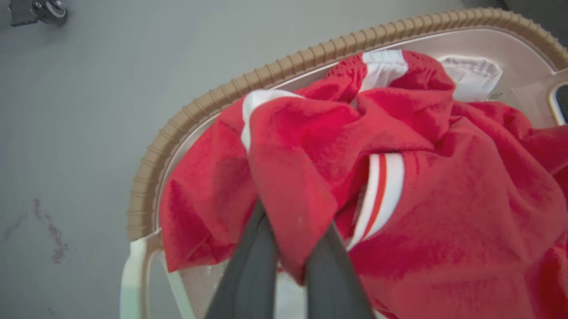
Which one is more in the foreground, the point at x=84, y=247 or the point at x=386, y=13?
point at x=84, y=247
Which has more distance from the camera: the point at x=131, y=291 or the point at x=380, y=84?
point at x=380, y=84
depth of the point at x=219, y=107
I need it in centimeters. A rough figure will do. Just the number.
11
